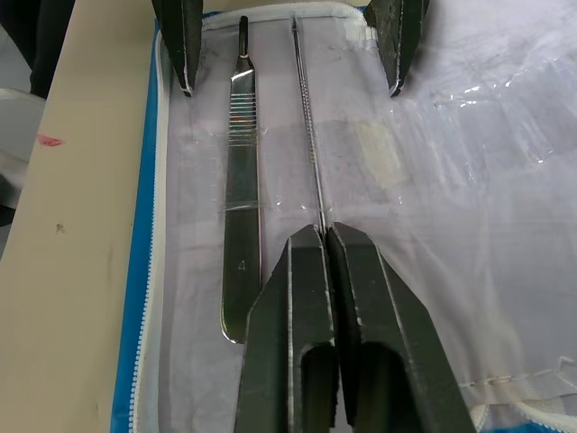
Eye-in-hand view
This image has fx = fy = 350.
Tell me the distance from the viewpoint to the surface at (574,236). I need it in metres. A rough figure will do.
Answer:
The camera is 0.10 m from the surface at (574,236).
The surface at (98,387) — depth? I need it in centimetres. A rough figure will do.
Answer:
Roughly 9 cm.
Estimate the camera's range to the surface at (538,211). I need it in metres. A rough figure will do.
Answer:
I'd say 0.10 m.
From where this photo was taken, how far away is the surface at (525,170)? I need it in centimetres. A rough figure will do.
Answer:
It's roughly 11 cm from the lens.
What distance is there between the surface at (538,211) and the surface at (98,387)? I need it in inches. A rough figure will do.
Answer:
Estimated: 5 in.
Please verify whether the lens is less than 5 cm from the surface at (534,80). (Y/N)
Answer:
N
